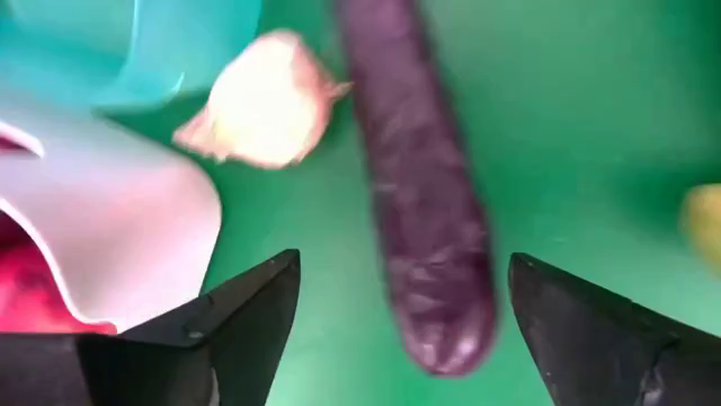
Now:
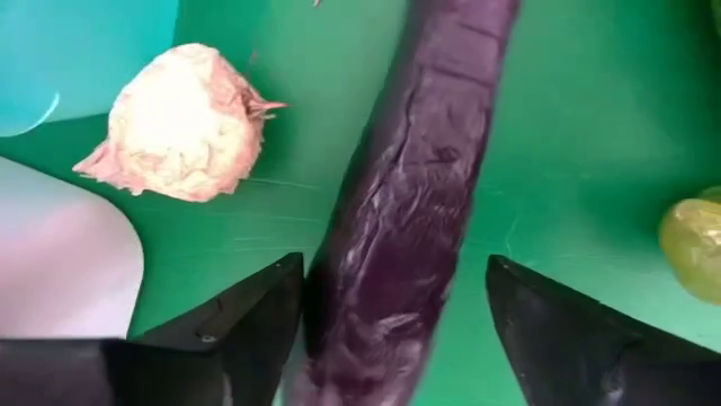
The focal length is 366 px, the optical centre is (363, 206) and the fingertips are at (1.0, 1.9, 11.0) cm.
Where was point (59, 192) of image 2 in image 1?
[157, 155]
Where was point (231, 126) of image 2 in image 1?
[308, 102]
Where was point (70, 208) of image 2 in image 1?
[164, 169]
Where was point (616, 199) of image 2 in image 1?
[642, 184]
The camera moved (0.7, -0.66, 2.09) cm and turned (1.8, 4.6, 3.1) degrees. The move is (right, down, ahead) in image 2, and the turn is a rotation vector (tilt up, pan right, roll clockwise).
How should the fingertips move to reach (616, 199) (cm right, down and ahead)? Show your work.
Match in image 1: (642, 184)
Lens distortion: small
Corrected for the turn = (642, 184) rotated by (-1.8, -4.6, -3.1) degrees = (596, 183)
Parallax in x = 596 - 616 = -20 px
Pixels from centre = 596 - 363 = 233 px
Depth = (focal length * move right - pixels from centre * move ahead) / parallax = (366 * 0.7 - 233 * 2.09) / (-20) = (256.2 - 486.97) / (-20) = -230.77 / (-20) = 11.5 cm
Right of the camera = (x - centre x) * depth / focal length = (616 - 363) * 11.5 / 366 = 7.9 cm
Down from the camera = (y - centre y) * depth / focal length = (199 - 206) * 11.5 / 366 = -0.2 cm
Offset = (right, down, depth) - fingertips = (7.9, -0.2, 11.5) - (1.0, 1.9, 11.0) = (6.9, -2.1, 0.5) cm
Between the fingers? no
